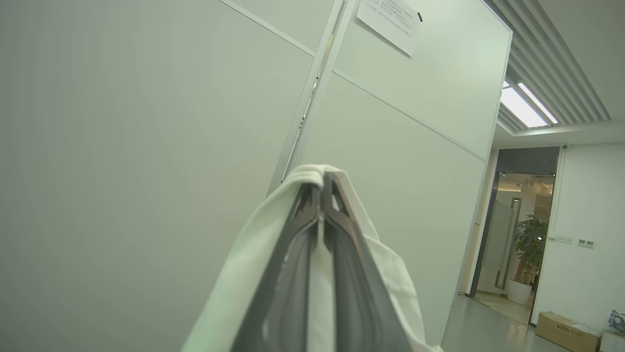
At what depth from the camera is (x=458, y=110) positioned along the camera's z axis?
1.127 metres

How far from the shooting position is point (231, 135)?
684 mm

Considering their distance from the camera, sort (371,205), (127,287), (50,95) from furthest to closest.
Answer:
(371,205) > (127,287) > (50,95)

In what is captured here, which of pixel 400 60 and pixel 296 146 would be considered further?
pixel 400 60

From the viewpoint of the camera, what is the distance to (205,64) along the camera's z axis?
2.114 feet

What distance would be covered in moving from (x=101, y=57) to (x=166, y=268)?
1.803 feet

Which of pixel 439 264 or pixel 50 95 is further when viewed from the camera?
pixel 439 264

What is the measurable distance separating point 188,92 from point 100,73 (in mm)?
195

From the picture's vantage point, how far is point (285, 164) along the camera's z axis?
76.1cm

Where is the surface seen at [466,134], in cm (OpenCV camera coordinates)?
(75.4, -16.4, 116.3)

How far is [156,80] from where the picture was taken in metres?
0.596

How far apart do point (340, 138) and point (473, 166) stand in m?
0.808

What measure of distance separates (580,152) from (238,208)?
4.110 m

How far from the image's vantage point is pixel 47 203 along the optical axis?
1.697ft

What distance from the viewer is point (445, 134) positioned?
1094 millimetres

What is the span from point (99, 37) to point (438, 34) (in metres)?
1.214

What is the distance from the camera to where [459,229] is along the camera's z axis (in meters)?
1.160

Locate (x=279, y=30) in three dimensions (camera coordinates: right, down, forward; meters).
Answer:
(-0.104, -0.421, 0.727)

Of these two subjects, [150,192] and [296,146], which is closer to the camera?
[150,192]

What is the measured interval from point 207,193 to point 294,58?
1.600ft

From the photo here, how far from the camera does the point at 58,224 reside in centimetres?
52.7

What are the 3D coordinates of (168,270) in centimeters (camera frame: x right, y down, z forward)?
(-38.8, 27.8, 62.8)

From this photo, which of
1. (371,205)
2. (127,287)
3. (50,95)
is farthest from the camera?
(371,205)
